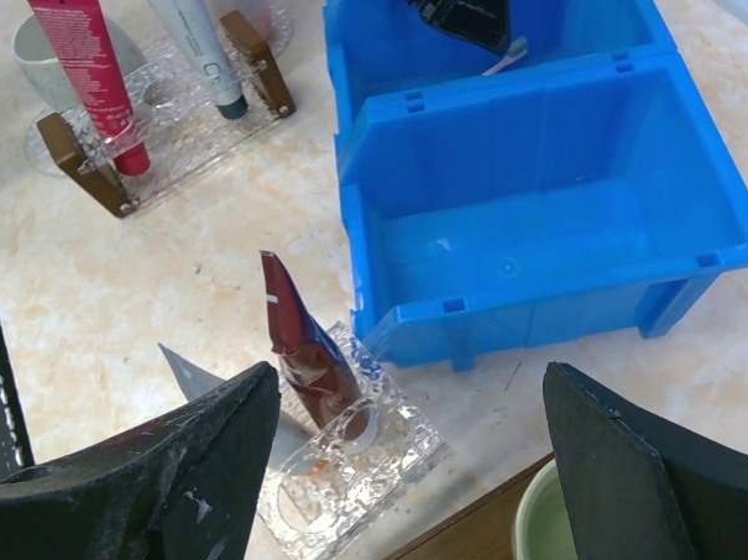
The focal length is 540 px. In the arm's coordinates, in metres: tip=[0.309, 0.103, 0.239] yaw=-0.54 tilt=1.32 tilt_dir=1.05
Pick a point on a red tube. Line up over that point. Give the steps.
Red tube: at (94, 74)
Where the gripper would land: (447, 481)
Gap right in the picture ≈ -0.254 m
Gap up in the picture ≈ 0.277 m
Picture right, in the arm's axes = (cos(yaw), sin(yaw)) = (cos(-0.54), sin(-0.54)) = (0.858, -0.514)
Picture up, in the arm's axes = (-sin(yaw), cos(yaw)) = (0.514, 0.858)
Move = gap right × picture right + gap up × picture up = -0.254 × (0.858, -0.514) + 0.277 × (0.514, 0.858) = (-0.076, 0.368) m
Target = tip + move = (0.309, 0.103) + (-0.076, 0.368) = (0.233, 0.471) m
Length of the move = √((-0.076)² + 0.368²) = 0.376 m
Lined up already (within 0.02 m)? 0.376 ≥ 0.02, so no
